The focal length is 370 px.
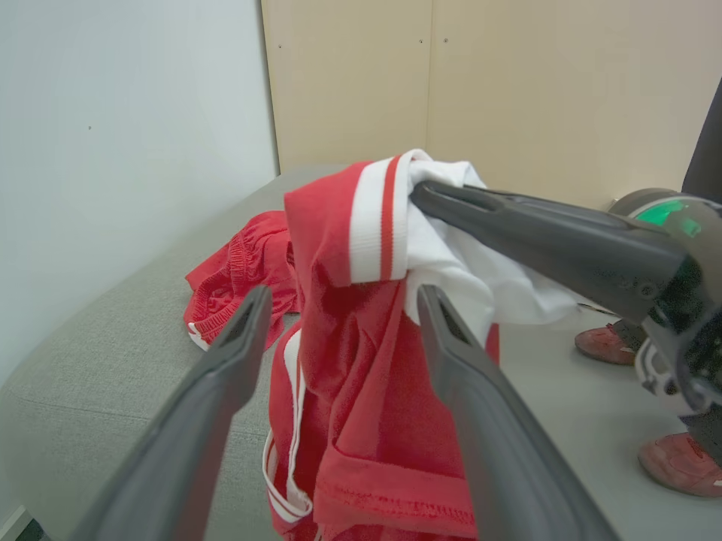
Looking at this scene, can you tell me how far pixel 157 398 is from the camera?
337mm

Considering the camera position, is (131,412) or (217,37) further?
(217,37)

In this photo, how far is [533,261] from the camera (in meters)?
0.136

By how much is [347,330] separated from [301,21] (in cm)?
133.5

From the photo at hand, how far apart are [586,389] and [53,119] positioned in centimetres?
107.3

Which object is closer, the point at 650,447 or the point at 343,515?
the point at 343,515

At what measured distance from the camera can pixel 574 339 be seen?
92.4 cm

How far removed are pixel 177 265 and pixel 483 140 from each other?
1.133 metres

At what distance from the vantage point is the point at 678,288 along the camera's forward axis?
128mm

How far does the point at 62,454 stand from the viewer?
0.323 meters

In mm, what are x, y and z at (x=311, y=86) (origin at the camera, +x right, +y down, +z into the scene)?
(-166, -622, 1256)

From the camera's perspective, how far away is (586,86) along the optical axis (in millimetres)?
1226

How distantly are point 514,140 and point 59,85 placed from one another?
1271 mm

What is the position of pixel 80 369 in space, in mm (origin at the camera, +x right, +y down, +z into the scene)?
(-293, 103, 357)

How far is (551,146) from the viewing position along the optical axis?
130.8cm

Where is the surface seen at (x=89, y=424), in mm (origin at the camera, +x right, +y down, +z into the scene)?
(-262, 148, 326)

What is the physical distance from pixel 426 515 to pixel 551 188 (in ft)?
4.742

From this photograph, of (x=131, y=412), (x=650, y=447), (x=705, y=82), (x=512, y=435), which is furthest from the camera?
(x=705, y=82)

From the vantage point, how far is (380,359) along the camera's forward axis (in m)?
0.143

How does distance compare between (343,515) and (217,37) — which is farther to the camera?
(217,37)

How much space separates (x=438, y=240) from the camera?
141mm

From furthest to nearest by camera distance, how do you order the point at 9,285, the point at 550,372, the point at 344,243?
the point at 550,372 > the point at 9,285 > the point at 344,243

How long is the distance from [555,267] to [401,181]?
0.063 metres
